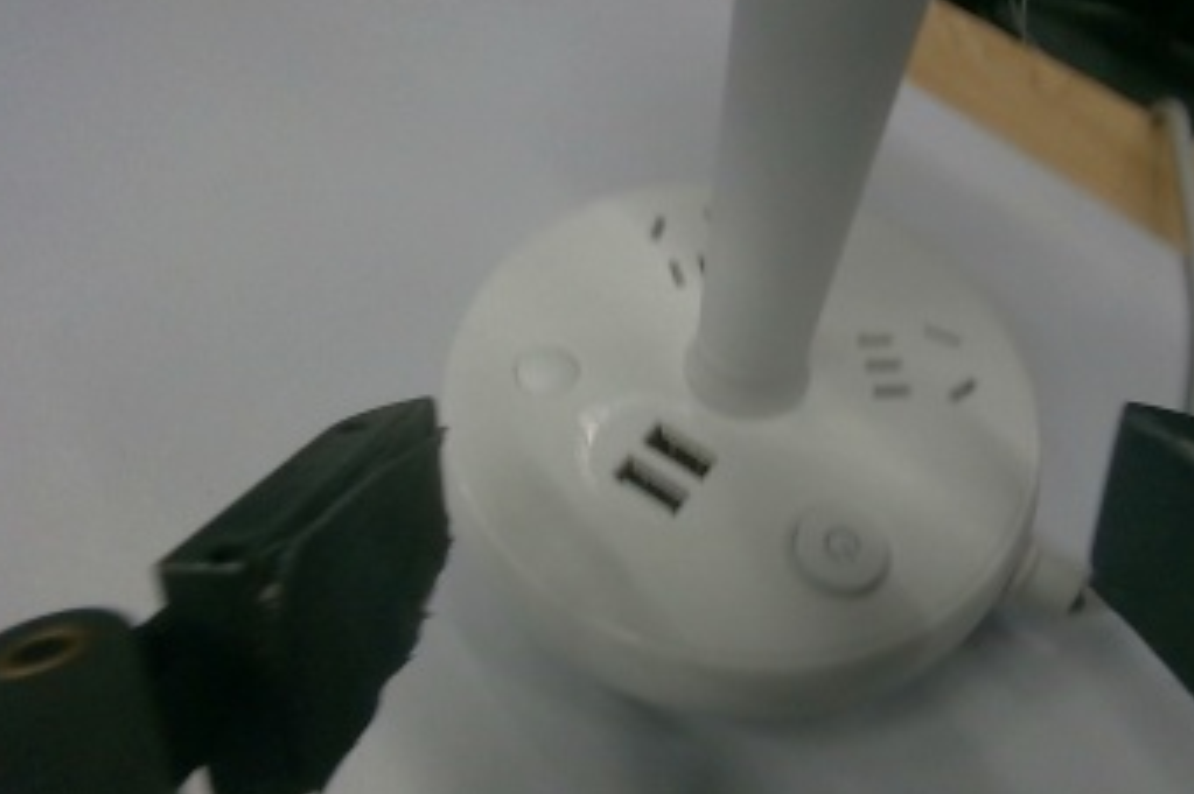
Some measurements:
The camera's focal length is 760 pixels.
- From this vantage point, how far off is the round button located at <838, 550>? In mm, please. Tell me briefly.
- Relative to the camera, the round button located at <838, 550> sits at a depth of 127mm.
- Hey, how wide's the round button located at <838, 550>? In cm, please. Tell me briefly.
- In reality, the round button located at <838, 550> is 1.5cm wide.
